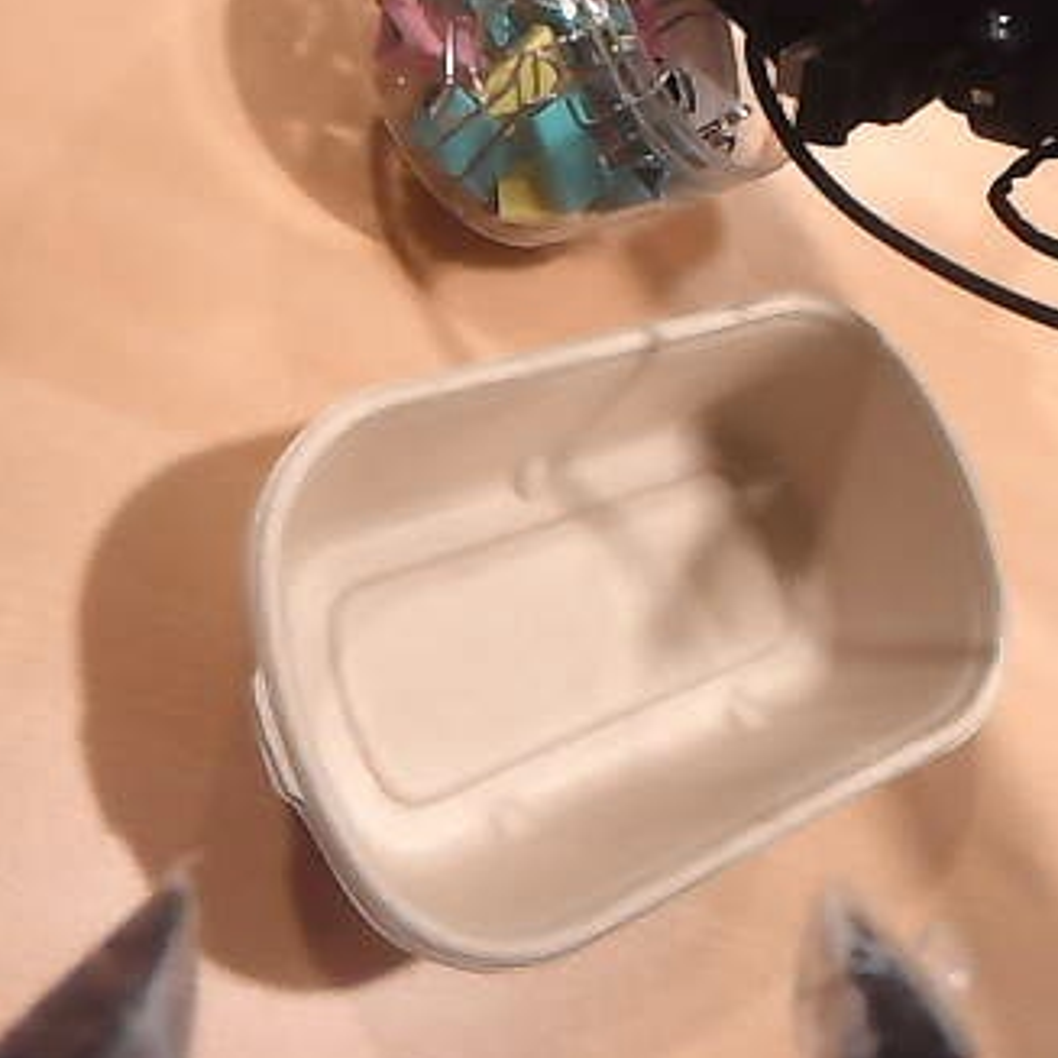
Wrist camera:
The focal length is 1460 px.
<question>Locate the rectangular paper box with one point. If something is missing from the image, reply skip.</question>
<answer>[558, 661]</answer>
